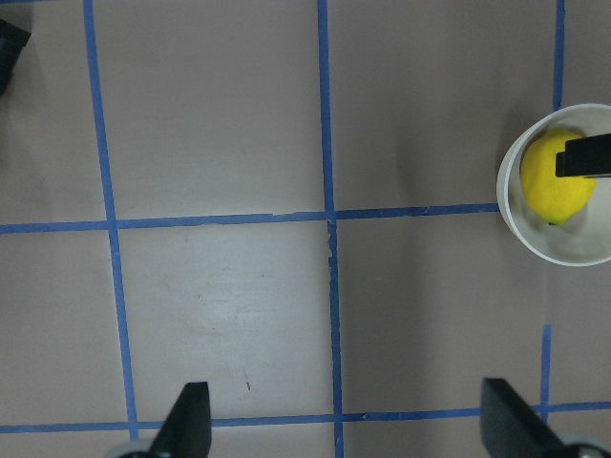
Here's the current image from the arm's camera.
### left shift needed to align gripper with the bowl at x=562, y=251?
No

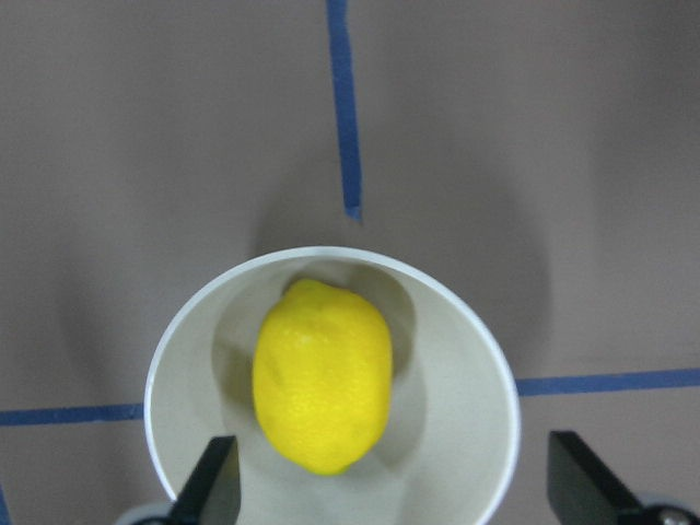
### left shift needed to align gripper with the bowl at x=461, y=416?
No

